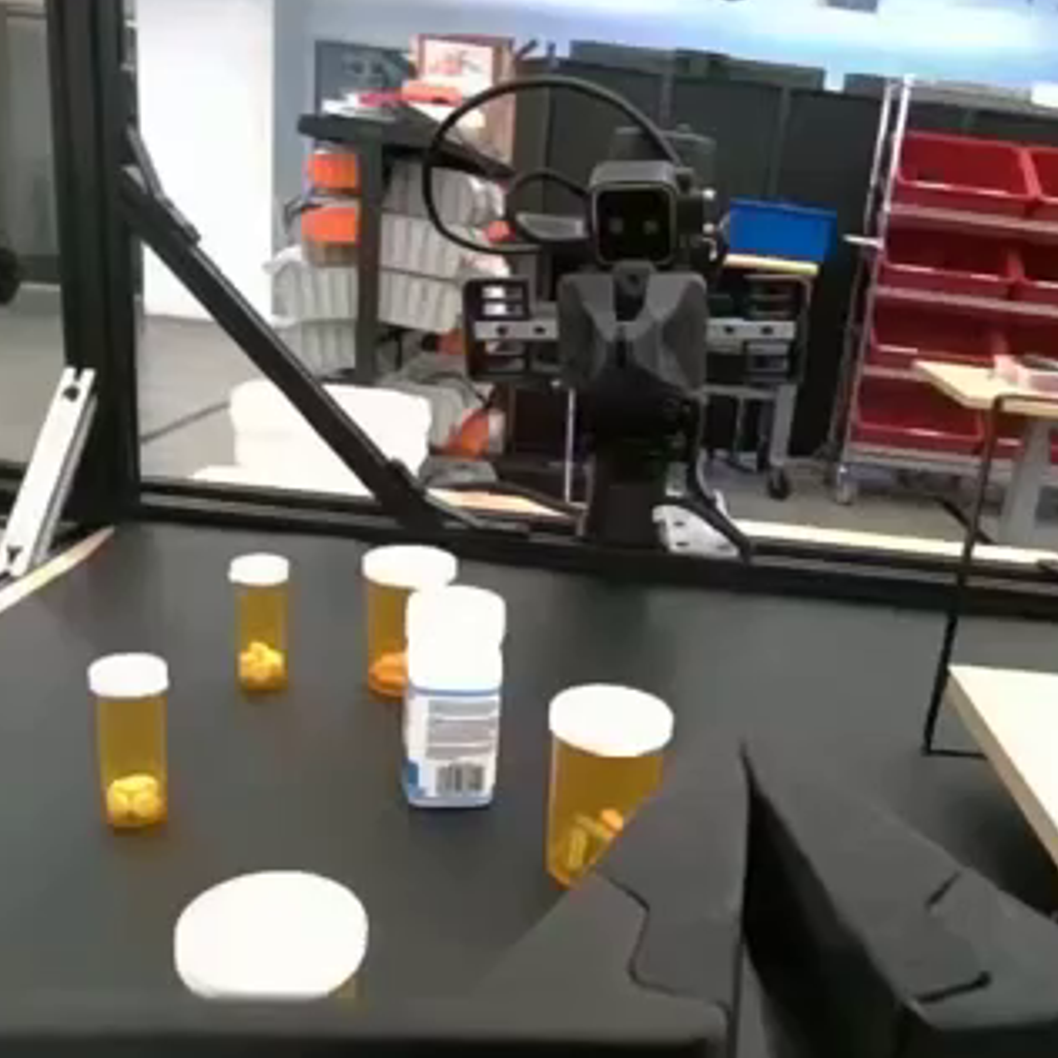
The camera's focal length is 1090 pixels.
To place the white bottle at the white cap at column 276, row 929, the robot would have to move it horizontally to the left in the image.
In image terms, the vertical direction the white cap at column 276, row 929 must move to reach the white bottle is up.
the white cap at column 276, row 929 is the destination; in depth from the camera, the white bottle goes closer
